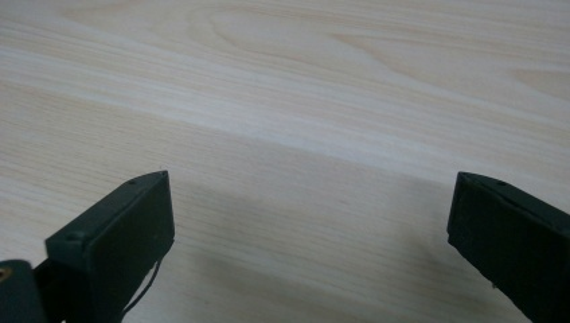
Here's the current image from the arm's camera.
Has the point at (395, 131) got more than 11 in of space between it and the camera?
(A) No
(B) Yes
(A)
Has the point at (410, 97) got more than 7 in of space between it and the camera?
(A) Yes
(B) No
(B)
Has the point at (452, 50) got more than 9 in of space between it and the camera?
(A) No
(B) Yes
(A)
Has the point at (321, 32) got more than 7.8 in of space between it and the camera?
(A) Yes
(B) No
(B)
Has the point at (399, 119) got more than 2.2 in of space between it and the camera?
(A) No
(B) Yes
(B)
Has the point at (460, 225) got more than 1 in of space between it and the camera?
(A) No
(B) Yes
(B)
